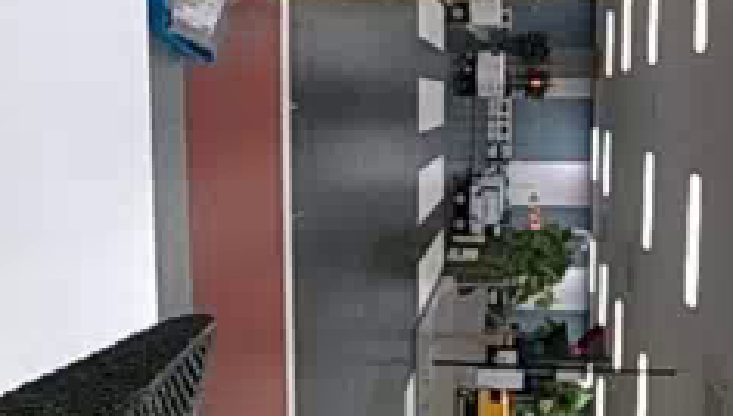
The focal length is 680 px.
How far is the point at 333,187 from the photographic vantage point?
4.105 m

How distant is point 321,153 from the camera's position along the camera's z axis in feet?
12.674

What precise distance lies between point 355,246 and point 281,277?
4.362 feet

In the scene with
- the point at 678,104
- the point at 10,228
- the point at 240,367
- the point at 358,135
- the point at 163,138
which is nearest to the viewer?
the point at 10,228

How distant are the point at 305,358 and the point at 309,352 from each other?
2.90 inches

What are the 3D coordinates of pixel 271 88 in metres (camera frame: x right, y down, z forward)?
(-0.414, -0.543, 3.110)

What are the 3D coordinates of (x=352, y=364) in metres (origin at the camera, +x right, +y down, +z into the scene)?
(-0.070, 1.034, 4.633)

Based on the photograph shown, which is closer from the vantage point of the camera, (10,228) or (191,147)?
(10,228)

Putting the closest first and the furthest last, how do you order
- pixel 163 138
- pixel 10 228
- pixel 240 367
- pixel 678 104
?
pixel 10 228
pixel 163 138
pixel 240 367
pixel 678 104

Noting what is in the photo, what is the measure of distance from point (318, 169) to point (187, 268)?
56.04 inches

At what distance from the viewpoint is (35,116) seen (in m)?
0.413

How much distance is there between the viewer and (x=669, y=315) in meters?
7.235

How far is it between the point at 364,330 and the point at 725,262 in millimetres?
2945

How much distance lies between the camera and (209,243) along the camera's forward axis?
2688 mm

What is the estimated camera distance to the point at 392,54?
18.126ft

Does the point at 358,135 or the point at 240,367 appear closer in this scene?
the point at 240,367

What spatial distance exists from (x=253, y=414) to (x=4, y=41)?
2.983 meters

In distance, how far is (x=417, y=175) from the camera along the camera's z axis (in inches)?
269.28

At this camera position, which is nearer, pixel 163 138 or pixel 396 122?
pixel 163 138

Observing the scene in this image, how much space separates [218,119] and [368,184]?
7.633ft

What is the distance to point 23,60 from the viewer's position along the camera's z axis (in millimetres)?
398

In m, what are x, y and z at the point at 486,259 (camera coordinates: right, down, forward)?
(1.669, 0.708, 9.264)

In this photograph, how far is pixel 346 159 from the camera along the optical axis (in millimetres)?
4368
